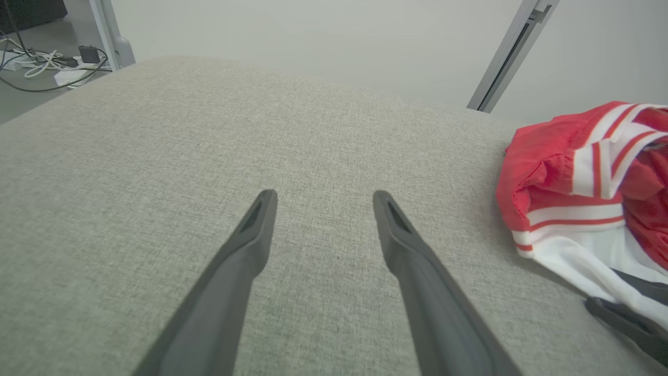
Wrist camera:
<question>What's the distance from my viewpoint to the spot at pixel (469, 90)? In centimeters, please.</question>
<answer>63.7</answer>
<question>Does the spot at pixel (459, 137) appear deeper in the image than the garment located at (574, 183)?</question>
<answer>Yes.</answer>
<question>Tell me how far it is between the garment located at (574, 183) and the spot at pixel (443, 205). In centimeters, please.</question>
<answer>7.7</answer>
<question>Which is closest to the camera between the spot at pixel (597, 327) and the spot at pixel (394, 111)?</question>
<answer>spot at pixel (597, 327)</answer>
<question>what depth is the spot at pixel (435, 165) at
In centimeters, please.</question>
<answer>22.8</answer>
